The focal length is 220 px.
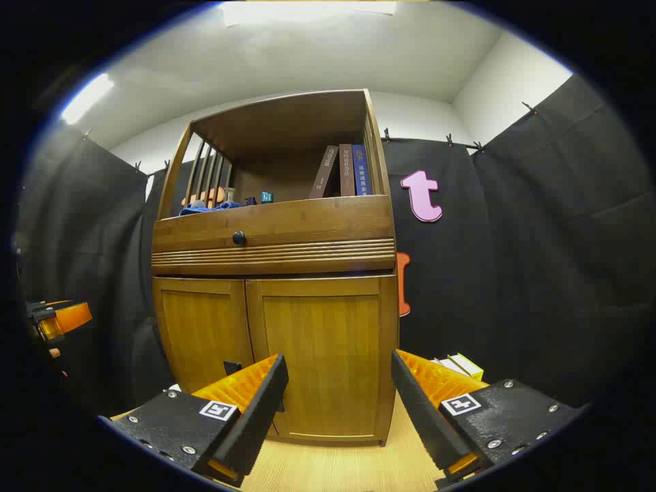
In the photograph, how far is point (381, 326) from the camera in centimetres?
35.5

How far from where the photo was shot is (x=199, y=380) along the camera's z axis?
14.36 inches

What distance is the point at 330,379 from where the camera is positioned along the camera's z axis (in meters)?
0.347

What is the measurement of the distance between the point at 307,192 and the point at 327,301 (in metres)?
0.569

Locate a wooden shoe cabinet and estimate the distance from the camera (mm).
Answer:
[274,256], 387 mm

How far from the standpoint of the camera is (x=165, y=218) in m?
0.455

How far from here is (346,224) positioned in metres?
0.391

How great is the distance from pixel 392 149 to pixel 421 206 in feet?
1.318

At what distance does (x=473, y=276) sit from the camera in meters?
0.848

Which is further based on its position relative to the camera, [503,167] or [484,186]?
[484,186]

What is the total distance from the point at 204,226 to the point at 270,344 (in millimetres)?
303

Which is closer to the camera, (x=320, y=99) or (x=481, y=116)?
(x=320, y=99)

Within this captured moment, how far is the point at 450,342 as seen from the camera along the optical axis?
0.811m

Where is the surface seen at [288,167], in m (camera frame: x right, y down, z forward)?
(-0.166, -0.372, 0.852)

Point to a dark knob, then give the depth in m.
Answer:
(239, 237), 0.381 m

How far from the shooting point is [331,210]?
400 mm

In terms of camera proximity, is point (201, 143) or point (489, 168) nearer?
point (201, 143)

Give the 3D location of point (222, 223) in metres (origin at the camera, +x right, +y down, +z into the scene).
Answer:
(-0.216, -0.052, 0.409)
